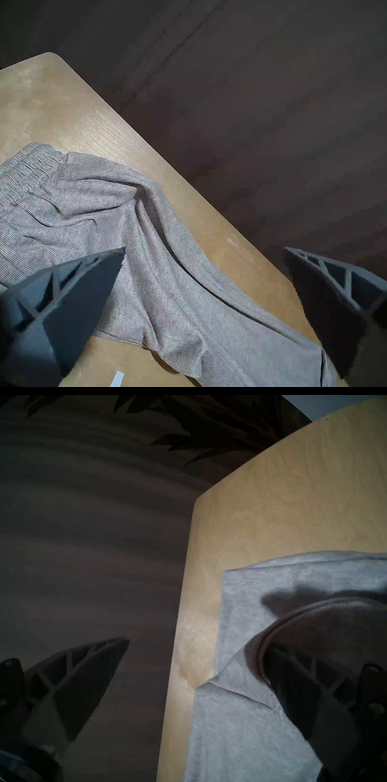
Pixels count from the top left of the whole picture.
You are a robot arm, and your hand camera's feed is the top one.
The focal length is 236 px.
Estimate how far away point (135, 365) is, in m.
0.256
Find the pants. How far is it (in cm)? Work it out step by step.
Position in the image: (169, 284)
Edges: (117, 340), (178, 219)
Size in the image = √((178 − 117)² + (340 − 219)²) = 136 px
Physical size ≈ 17.3 cm
Depth = focal length × physical size / size in the image = 236 × 17.3 / 136 = 30.0 cm
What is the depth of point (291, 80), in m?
0.773
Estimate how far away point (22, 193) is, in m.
0.209
